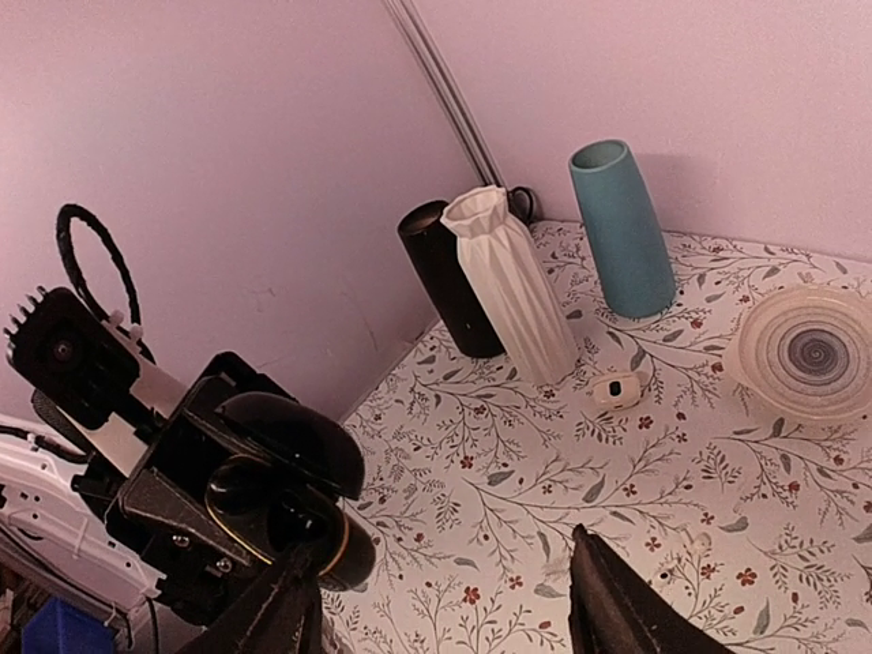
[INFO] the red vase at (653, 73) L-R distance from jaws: Not in view.
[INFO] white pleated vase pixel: (511, 279)
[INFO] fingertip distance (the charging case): 5 cm.
